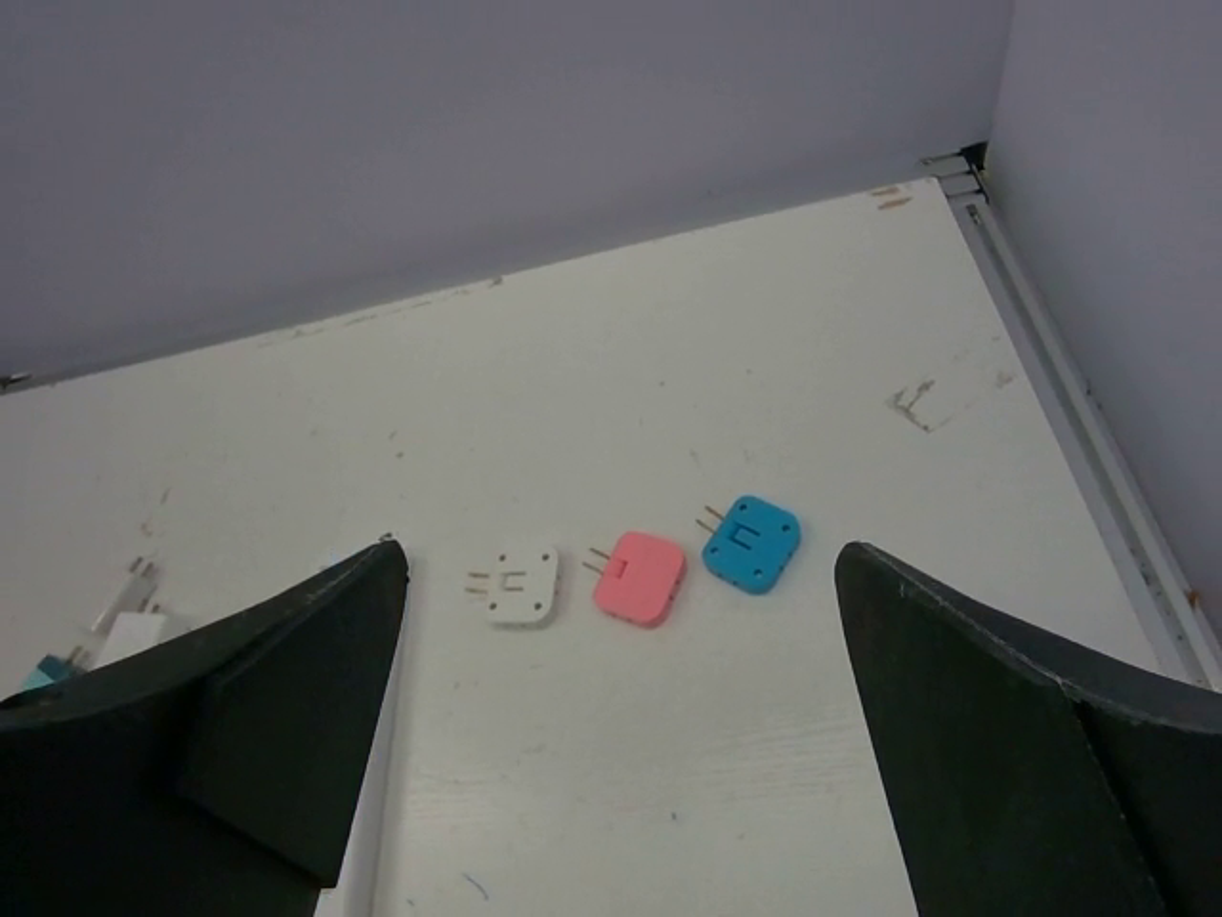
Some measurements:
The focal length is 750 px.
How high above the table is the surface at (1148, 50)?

20 cm

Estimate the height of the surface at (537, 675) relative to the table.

0 cm

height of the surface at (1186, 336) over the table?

9 cm

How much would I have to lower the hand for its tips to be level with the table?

38 cm

